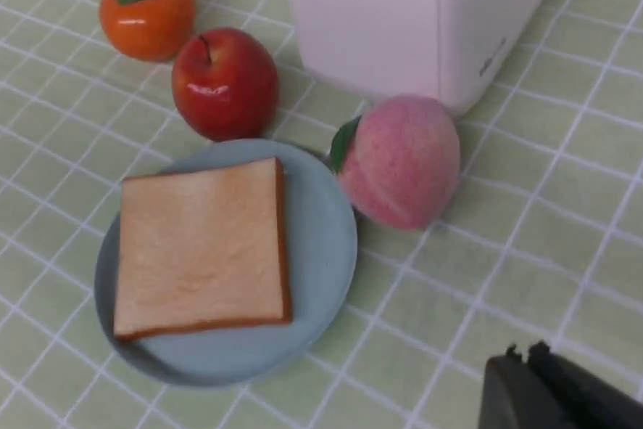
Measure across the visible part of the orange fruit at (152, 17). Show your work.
Actual span ~ 8.1 cm
Edges: (98, 17), (194, 17)
Span in pixels = 194 - 98 = 96 px
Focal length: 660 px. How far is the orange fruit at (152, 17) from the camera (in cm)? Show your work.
Depth = focal length * actual span / span in pixels = 660 * 8.1 / 96 = 55.7 cm
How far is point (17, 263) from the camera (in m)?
0.52
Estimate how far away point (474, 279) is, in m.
0.41
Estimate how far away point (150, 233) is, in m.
0.45
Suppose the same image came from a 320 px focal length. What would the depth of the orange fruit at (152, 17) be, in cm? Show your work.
Depth = focal length * actual span / span in pixels = 320 * 8.1 / 96 = 27.0 cm
